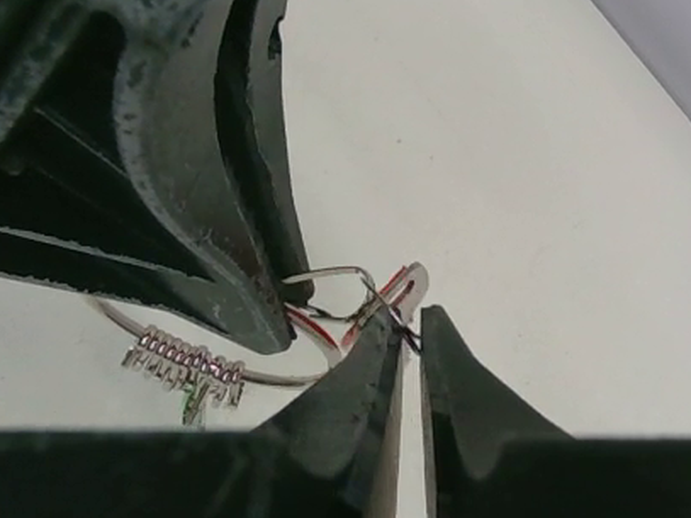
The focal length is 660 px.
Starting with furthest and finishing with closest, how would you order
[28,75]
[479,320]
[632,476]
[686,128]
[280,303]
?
[686,128] > [479,320] > [280,303] > [28,75] > [632,476]

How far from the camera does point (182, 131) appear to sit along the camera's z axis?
0.310ft

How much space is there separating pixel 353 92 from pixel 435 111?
66 mm

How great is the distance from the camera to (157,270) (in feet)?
0.488

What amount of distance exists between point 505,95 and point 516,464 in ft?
1.754

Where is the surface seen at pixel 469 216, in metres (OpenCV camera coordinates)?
(0.091, -0.031, 0.478)

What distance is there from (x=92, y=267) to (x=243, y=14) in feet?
0.244

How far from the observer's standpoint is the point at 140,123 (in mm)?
77

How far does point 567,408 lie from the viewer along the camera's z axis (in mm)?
438

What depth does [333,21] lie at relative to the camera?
0.512m

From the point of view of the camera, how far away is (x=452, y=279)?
0.452 m

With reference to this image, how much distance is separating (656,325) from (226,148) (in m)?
0.458

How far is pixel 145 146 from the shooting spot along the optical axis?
0.084m

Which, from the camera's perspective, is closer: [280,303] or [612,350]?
[280,303]

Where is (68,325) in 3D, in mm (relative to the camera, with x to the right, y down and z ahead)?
(-145, 35, 367)

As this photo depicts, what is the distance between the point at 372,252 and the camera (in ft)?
1.448

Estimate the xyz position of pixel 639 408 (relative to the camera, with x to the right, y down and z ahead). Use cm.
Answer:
(21.1, 10.8, 45.6)

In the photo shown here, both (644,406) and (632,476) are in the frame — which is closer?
(632,476)

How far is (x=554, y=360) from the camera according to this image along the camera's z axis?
451mm

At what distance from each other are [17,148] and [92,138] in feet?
0.084

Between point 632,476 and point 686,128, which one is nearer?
point 632,476

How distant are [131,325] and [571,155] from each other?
1.201 feet

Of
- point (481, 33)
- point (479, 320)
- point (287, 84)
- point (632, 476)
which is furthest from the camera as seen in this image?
point (481, 33)
